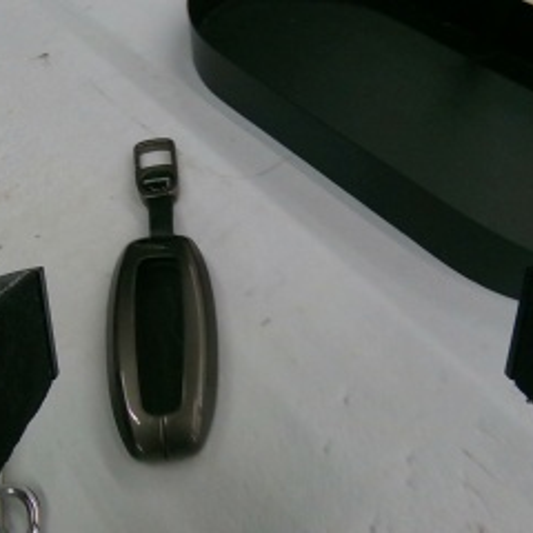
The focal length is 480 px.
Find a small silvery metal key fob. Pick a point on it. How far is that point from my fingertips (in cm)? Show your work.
Where the fingertips would meet: pixel (266, 294), depth ≈ 11.2 cm
Small silvery metal key fob: pixel (161, 309), depth ≈ 18.3 cm
Ahead = object depth - fingertip depth = 18.3 - 11.2 = 7.1 cm
Right of the fingertips ≈ -3.4 cm
Down from the fingertips ≈ 1.0 cm
Total distance = √(ahead² + right² + down²) = √(7.1² + (-3.4)² + 1.0²) = 7.9 cm
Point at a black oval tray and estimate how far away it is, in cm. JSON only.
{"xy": [498, 127], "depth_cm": 25.3}
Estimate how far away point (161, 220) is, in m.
0.213
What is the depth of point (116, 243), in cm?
21.4
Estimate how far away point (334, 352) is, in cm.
18.7
